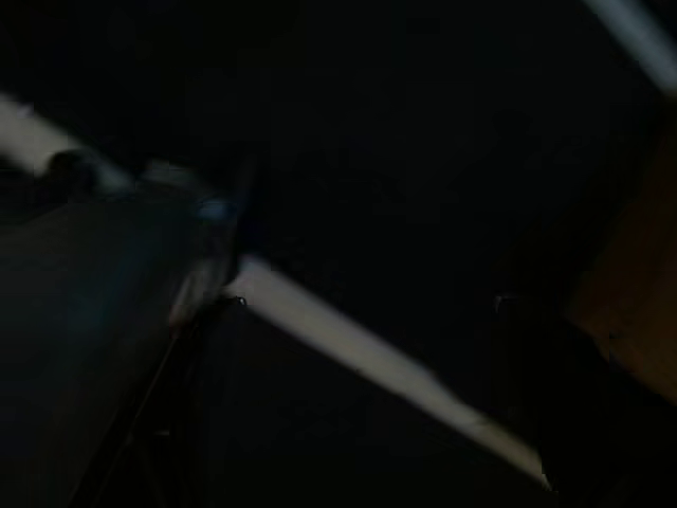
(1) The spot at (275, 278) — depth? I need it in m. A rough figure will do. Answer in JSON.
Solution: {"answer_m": 0.57}
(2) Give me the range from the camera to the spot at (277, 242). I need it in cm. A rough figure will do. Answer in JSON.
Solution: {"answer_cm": 57}
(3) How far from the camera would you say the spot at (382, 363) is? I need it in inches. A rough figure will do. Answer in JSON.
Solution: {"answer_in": 25}
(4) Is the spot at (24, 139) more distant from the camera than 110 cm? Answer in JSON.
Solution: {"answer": false}
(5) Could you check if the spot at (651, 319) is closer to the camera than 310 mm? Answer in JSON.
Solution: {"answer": false}
